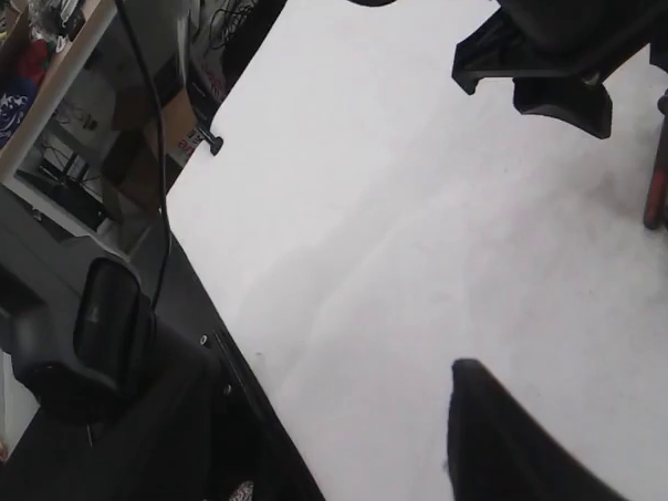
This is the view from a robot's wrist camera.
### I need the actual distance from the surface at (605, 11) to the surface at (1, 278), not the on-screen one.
326 millimeters

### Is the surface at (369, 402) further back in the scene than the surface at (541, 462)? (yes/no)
yes

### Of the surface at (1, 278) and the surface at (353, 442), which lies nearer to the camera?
the surface at (1, 278)

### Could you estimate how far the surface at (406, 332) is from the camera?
386 millimeters

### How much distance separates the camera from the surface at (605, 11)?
198 millimeters

